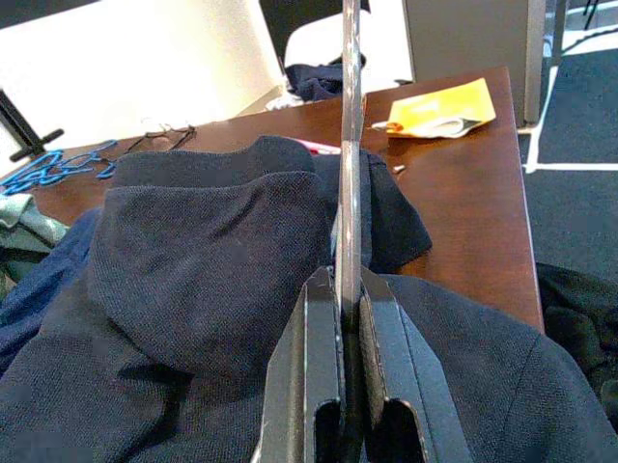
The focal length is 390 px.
point (524, 440) vs point (289, 415) nearer ... point (289, 415)
point (35, 354) / point (30, 317) distance ... 0.150 m
point (238, 161) depth value ... 0.178 m
less depth (point (30, 317) vs point (234, 410)) ... point (234, 410)
